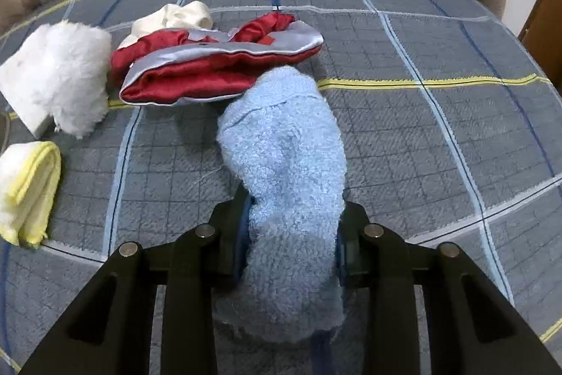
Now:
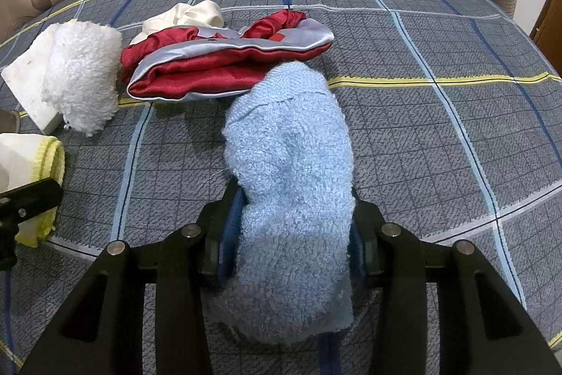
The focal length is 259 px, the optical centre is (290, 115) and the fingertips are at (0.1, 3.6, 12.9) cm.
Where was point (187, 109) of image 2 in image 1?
[177, 112]
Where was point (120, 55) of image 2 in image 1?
[110, 57]
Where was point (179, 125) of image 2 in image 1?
[169, 127]
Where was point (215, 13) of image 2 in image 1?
[204, 14]
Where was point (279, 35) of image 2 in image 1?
[269, 38]
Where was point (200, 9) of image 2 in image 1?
[189, 10]
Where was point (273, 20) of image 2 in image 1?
[263, 23]
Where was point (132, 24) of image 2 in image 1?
[122, 24]
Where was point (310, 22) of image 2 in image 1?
[299, 24]
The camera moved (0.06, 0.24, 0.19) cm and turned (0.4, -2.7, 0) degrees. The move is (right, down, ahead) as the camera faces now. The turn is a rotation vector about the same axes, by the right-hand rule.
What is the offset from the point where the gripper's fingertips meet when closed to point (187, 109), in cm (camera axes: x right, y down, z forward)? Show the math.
Same point in image 1: (177, 112)
Lens distortion: small
Corrected for the turn = (177, 112) rotated by (-0.4, 2.7, 0) degrees = (191, 114)
Parallax in y = 114 − 109 = 5 px, too small to triangulate
Depth ≈ 15.4 cm
Right of the camera ≈ -6.5 cm
Down from the camera ≈ -0.3 cm
From the fingertips = (right, down, depth) − fingertips = (-6.5, -0.3, 15.4) − (0.1, 3.6, 12.9) = (-6.6, -3.9, 2.5) cm
Between the fingers? no
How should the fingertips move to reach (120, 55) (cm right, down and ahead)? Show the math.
Same point in image 1: (110, 57)
Lens distortion: too large to triangulate
Depth ≈ 14.4 cm
Right of the camera ≈ -11.5 cm
Down from the camera ≈ -4.0 cm
From the fingertips = (right, down, depth) − fingertips = (-11.5, -4.0, 14.4) − (0.1, 3.6, 12.9) = (-11.6, -7.6, 1.5) cm
Between the fingers? no
